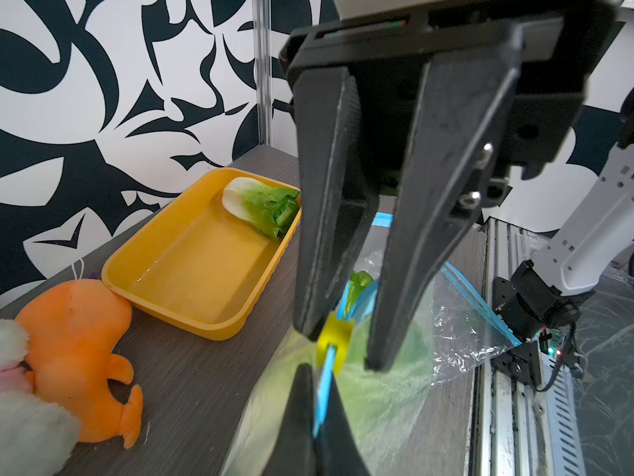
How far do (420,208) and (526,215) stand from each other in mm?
783

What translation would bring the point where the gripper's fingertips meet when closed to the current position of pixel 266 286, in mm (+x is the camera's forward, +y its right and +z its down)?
(409, -94, 38)

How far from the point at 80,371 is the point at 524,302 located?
637 mm

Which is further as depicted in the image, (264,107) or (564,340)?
(264,107)

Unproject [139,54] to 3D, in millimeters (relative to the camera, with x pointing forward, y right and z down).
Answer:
(471, -331, -318)

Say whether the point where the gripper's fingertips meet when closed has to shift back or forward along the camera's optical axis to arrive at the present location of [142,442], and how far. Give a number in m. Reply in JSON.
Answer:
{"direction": "forward", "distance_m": 0.232}

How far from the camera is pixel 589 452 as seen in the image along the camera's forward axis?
0.387 meters

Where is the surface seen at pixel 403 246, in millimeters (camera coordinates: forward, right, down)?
(71, 23, 2)

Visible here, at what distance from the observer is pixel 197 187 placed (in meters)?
0.568

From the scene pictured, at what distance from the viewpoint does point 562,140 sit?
96 mm

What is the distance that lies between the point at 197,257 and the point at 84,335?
0.705ft

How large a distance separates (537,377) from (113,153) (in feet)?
2.688

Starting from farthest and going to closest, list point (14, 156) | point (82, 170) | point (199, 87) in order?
point (199, 87)
point (82, 170)
point (14, 156)

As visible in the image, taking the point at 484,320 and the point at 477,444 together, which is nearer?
the point at 477,444

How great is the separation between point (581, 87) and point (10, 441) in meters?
0.421

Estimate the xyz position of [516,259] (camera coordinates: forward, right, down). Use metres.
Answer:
(0.622, 0.453, 0.045)

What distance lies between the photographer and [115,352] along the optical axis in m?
0.390

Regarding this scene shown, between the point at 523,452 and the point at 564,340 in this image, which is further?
the point at 564,340

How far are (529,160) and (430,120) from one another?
0.062 meters

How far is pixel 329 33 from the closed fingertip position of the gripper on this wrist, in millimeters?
120

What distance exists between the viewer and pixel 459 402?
1.351ft

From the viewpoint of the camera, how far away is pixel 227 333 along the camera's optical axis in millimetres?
394

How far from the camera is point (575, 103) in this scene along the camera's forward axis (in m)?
0.086

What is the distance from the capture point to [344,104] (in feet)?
0.286

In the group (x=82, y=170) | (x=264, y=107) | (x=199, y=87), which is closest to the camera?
(x=82, y=170)

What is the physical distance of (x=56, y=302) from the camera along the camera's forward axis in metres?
0.327

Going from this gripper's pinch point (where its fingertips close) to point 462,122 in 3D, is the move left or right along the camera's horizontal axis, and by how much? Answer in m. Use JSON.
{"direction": "right", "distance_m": 0.040}
